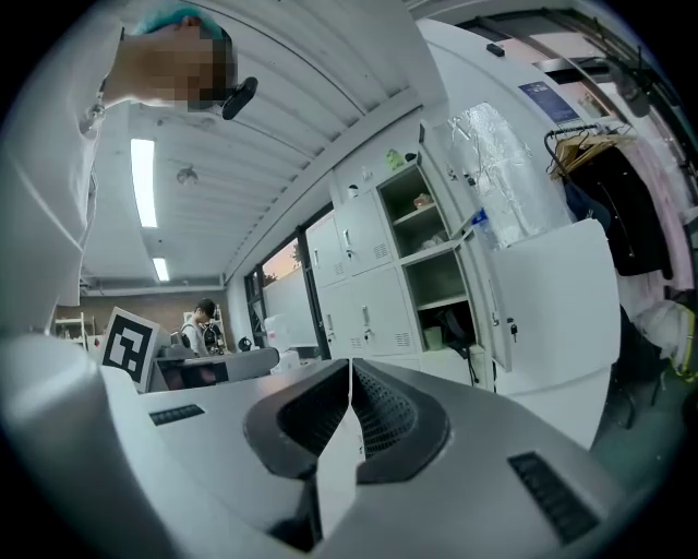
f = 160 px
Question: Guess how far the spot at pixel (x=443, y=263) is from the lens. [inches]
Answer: Close to 38.4 inches.

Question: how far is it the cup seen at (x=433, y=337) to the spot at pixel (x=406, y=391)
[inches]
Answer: They're about 29.0 inches apart.

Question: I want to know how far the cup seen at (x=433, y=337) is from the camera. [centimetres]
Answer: It's about 67.5 centimetres away.

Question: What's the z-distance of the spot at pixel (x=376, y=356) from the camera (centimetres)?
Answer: Somewhere near 82.1 centimetres.

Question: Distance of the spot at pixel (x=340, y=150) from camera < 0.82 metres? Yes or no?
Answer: No

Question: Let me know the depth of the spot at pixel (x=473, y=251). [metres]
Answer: Close to 0.450 metres.

